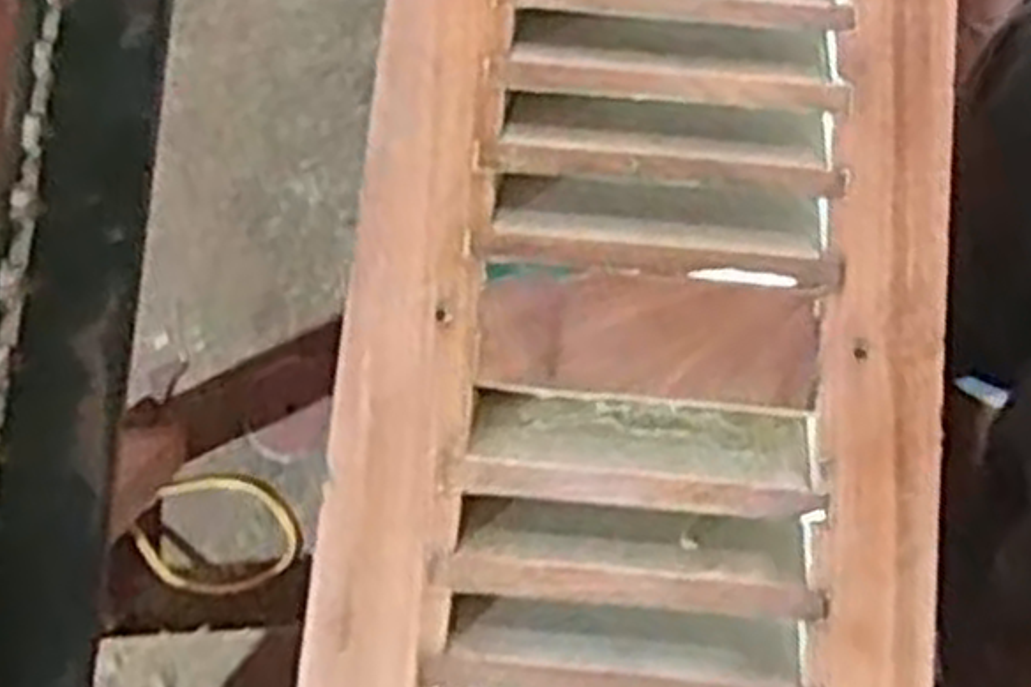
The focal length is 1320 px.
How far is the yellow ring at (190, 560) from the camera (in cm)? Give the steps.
Endpoints: (129, 534), (304, 534)
Physical size ~ 17.6 cm
Apparent size = 304 - 129 = 175 px
Depth = focal length * physical size / apparent size = 1320 * 17.6 / 175 = 132.8 cm
